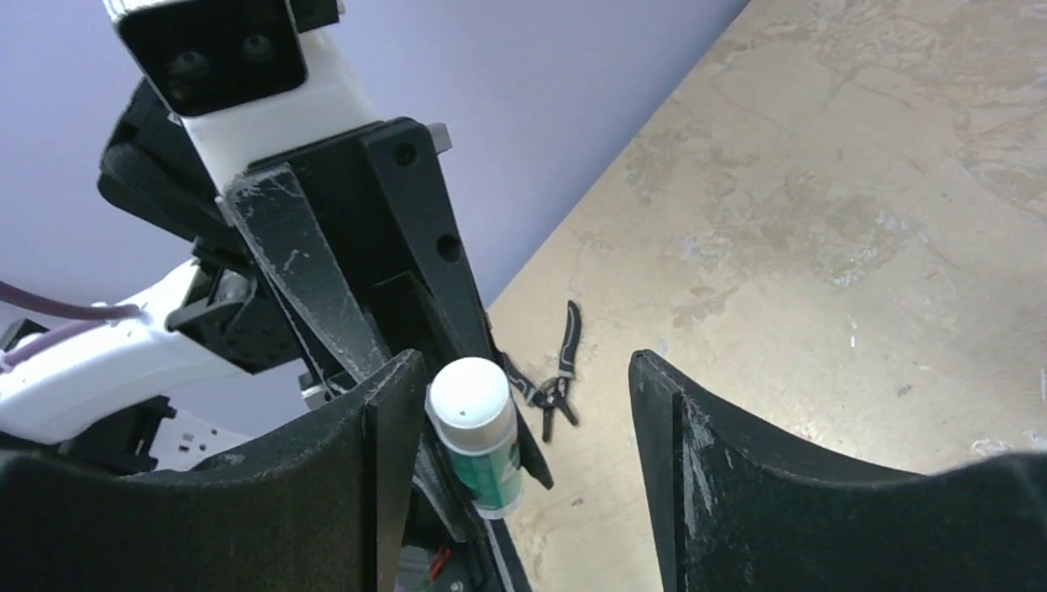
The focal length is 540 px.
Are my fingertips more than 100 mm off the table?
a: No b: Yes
b: Yes

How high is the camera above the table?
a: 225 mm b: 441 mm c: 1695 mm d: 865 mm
b: 441 mm

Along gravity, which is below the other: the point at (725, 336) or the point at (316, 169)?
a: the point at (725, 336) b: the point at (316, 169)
a: the point at (725, 336)

